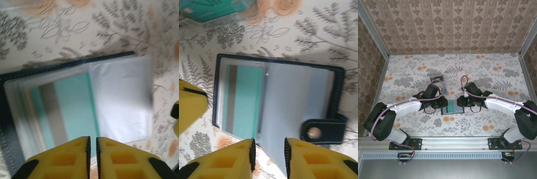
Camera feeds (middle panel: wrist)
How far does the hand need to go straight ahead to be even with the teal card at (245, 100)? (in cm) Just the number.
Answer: 8.1
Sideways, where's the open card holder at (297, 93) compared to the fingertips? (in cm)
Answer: right: 2.7
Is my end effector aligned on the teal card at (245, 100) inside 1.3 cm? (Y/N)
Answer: N.
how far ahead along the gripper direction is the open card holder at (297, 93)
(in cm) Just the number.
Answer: 5.5
